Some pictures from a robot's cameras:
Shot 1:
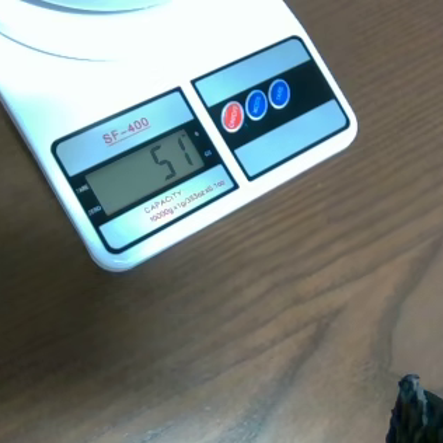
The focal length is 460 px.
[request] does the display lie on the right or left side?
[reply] Left.
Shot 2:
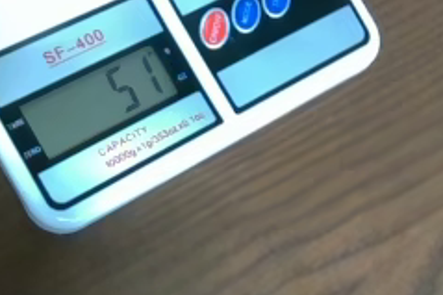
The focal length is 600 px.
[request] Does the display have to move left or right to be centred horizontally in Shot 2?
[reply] Right.
